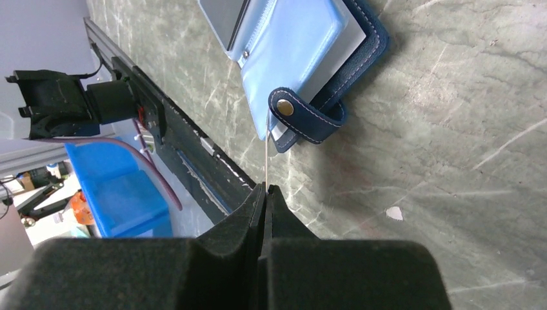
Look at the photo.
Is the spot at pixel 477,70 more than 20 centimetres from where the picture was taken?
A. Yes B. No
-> B
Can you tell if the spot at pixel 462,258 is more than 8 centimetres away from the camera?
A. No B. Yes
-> B
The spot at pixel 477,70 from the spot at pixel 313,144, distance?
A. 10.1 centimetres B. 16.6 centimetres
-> A
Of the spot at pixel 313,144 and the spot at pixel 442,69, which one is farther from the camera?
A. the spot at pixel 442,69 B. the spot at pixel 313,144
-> B
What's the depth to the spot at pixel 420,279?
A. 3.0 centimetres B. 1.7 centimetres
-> A
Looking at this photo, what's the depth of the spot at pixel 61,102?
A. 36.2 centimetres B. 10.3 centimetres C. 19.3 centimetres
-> A
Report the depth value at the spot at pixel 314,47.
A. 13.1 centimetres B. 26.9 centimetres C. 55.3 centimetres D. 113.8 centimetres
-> A
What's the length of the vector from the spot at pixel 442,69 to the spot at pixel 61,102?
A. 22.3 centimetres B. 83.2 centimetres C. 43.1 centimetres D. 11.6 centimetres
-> C
